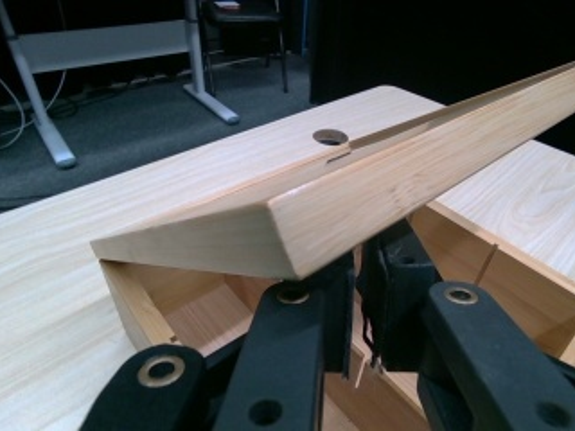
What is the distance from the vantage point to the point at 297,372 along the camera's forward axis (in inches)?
2.14

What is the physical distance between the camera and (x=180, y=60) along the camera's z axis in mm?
2554

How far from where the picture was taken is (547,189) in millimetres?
469

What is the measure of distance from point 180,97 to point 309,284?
2360 mm

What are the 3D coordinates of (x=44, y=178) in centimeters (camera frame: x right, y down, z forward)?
(-93.3, -14.2, 158.0)

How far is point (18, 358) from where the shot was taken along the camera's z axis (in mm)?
276

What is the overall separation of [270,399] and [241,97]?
94.68 inches

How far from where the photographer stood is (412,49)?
126.0 centimetres

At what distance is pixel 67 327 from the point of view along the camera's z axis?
296 millimetres

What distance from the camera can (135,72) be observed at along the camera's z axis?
7.889 ft

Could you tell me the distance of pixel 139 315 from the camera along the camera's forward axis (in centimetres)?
21.5

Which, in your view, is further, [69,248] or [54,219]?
[54,219]

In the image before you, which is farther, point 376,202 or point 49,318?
point 49,318

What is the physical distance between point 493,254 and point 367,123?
368mm

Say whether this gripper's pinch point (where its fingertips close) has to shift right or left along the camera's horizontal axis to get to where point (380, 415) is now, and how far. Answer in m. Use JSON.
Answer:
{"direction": "right", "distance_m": 0.031}

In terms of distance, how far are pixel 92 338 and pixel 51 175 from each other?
60.96 inches

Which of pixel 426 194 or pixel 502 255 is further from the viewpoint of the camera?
pixel 502 255

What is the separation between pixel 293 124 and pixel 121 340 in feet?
1.272

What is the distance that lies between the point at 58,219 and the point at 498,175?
0.508m

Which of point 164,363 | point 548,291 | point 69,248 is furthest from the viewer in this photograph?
point 69,248

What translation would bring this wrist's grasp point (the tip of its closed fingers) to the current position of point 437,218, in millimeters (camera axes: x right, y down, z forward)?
(97, -5, 181)

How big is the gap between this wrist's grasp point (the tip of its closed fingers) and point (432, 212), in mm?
205

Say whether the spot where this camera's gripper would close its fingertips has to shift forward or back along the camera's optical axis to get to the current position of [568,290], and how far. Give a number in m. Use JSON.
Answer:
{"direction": "forward", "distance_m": 0.123}

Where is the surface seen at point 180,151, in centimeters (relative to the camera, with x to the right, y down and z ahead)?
(-47.2, -28.5, 178.9)

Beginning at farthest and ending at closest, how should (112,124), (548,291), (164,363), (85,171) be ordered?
(112,124) → (85,171) → (548,291) → (164,363)

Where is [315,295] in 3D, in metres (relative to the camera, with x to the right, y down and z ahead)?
(0.005, 0.015, 0.072)

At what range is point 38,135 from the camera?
1.838 m
